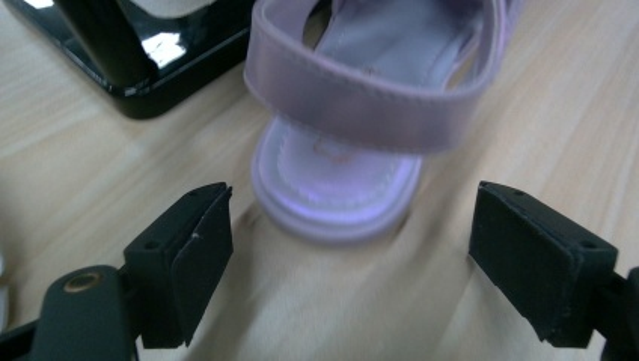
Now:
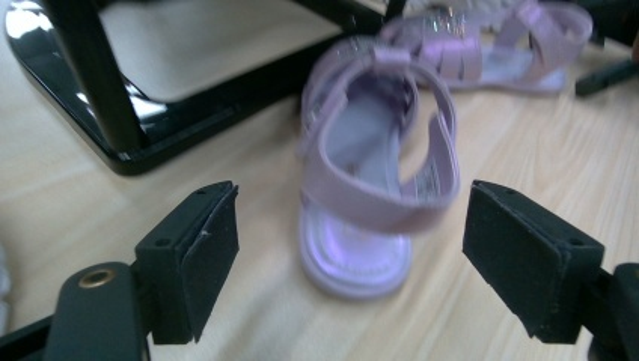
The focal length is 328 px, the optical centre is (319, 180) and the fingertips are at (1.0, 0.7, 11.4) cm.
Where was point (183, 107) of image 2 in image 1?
[199, 23]
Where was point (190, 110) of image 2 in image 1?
[208, 25]
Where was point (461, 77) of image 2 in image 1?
out of view
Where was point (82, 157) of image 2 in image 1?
[83, 99]
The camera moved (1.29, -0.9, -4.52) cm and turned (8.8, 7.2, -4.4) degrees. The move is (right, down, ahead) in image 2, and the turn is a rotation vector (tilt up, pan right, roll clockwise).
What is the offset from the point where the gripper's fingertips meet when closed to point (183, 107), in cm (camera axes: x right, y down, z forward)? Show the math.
Match in image 1: (199, 23)
Lens distortion: small
Without the rotation = (199, 23) rotated by (-8.8, -7.2, 4.4) degrees = (170, 65)
Parallax in y = 65 − 107 = -42 px
Pixels from centre = 65 − 180 = -115 px
Depth = (focal length × move down − pixels from centre × move ahead) ÷ parallax = (328 × (-0.9) − (-115) × (-4.52)) ÷ (-42) = (-295.2 − 519.8) ÷ (-42) = -815 ÷ (-42) = 19.4 cm
Right of the camera = (x − centre x) × depth ÷ focal length = (183 − 319) × 19.4 ÷ 328 = -8.0 cm
Down from the camera = (y − centre y) × depth ÷ focal length = (107 − 180) × 19.4 ÷ 328 = -4.3 cm
Offset = (right, down, depth) − fingertips = (-8.0, -4.3, 19.4) − (1.0, 0.7, 11.4) = (-9.0, -5.0, 8.0) cm
Between the fingers? no
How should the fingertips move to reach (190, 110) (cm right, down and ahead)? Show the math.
Match in image 1: (208, 25)
Lens distortion: small
Without the rotation = (208, 25) rotated by (-8.8, -7.2, 4.4) degrees = (179, 68)
Parallax in y = 68 − 110 = -42 px
Pixels from centre = 68 − 180 = -112 px
Depth = (focal length × move down − pixels from centre × move ahead) ÷ parallax = (328 × (-0.9) − (-112) × (-4.52)) ÷ (-42) = (-295.2 − 506.24) ÷ (-42) = -801.44 ÷ (-42) = 19.1 cm
Right of the camera = (x − centre x) × depth ÷ focal length = (190 − 319) × 19.1 ÷ 328 = -7.5 cm
Down from the camera = (y − centre y) × depth ÷ focal length = (110 − 180) × 19.1 ÷ 328 = -4.1 cm
Offset = (right, down, depth) − fingertips = (-7.5, -4.1, 19.1) − (1.0, 0.7, 11.4) = (-8.5, -4.8, 7.7) cm
Between the fingers? no
